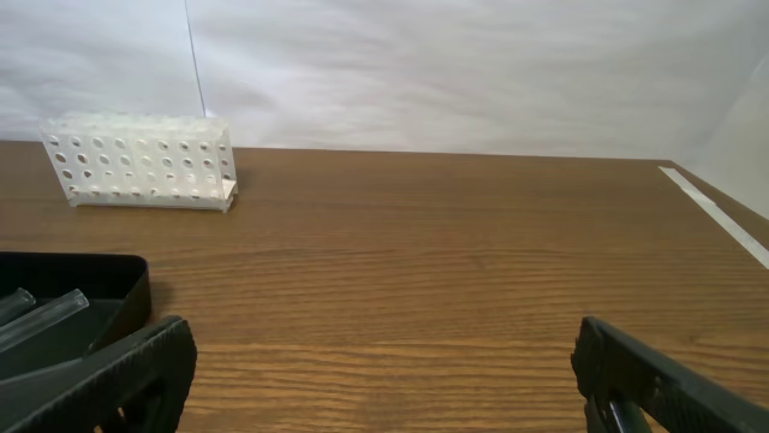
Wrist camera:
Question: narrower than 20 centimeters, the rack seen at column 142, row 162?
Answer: yes

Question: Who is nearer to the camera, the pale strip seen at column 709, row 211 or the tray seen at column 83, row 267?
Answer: tray

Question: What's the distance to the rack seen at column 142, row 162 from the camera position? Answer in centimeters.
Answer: 42.3

